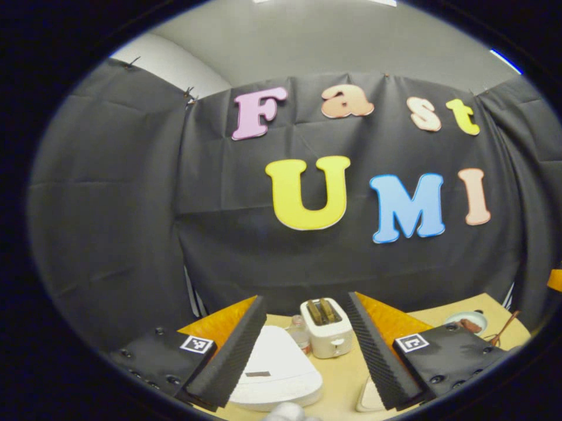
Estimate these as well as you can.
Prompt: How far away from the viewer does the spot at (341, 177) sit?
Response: About 710 mm.

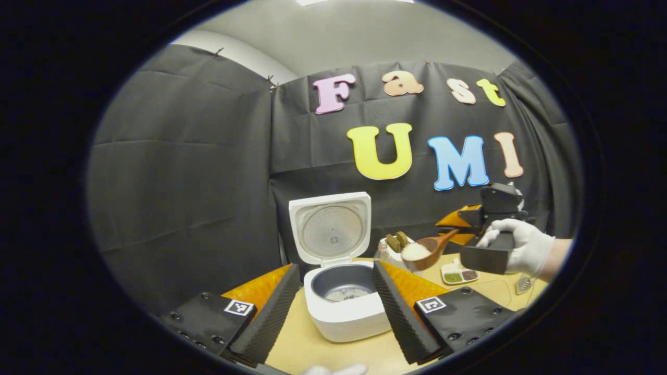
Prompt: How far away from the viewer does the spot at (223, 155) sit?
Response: About 701 mm.

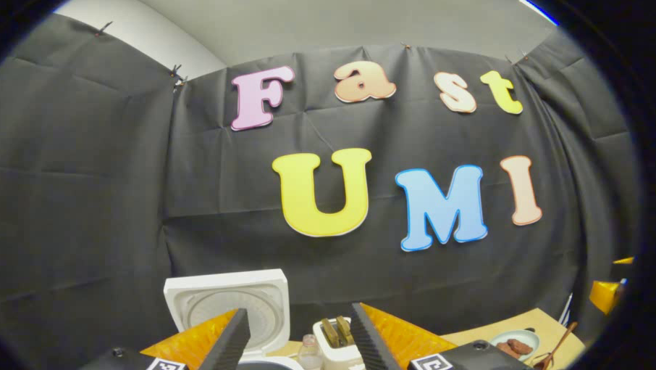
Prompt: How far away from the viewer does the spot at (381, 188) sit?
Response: About 811 mm.

